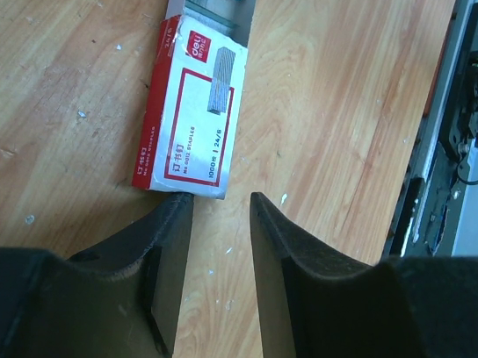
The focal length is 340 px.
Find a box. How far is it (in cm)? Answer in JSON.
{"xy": [189, 132], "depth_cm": 13.3}
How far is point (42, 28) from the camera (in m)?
0.113
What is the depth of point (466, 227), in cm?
40.1
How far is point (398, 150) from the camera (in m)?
0.291
